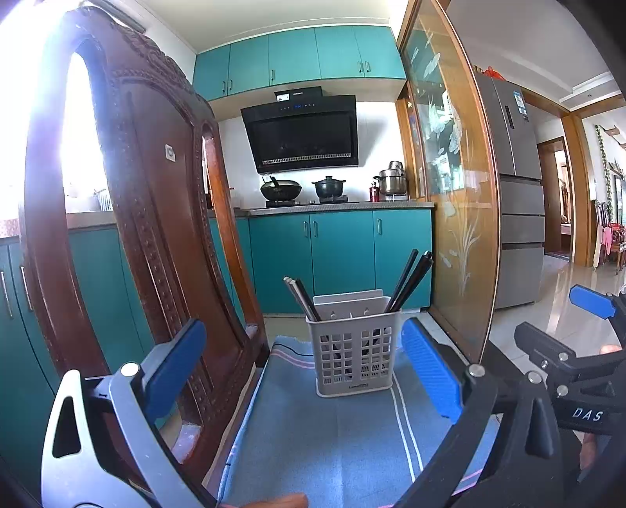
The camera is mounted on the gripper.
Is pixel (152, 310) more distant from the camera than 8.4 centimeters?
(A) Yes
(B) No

(A)

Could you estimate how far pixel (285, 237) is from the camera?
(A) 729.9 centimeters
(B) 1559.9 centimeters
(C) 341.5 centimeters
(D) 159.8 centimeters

(D)

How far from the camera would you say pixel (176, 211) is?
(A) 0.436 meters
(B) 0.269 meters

(B)

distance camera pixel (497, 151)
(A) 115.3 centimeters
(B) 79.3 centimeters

(A)

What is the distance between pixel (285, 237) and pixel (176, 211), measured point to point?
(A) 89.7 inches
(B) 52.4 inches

(B)

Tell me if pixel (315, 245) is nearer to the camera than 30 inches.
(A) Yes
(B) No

(B)

